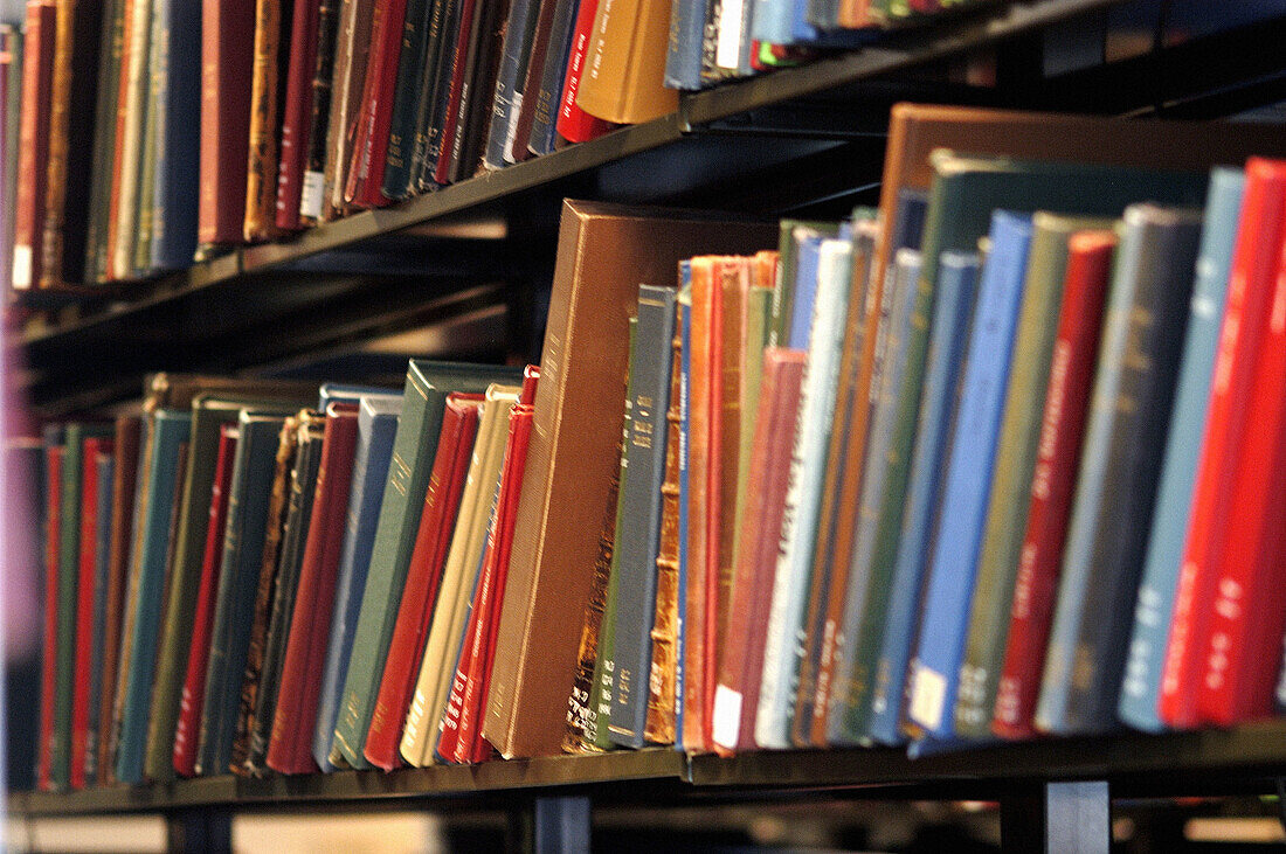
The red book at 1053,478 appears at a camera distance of 1.03m.
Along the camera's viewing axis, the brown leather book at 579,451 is 1.39m out.
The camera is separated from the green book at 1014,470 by 1.04m.
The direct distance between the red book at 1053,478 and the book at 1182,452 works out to 0.06m.
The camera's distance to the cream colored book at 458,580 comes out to 1.48m.
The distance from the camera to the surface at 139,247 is 1.93m.
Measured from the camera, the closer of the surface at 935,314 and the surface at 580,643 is the surface at 935,314.
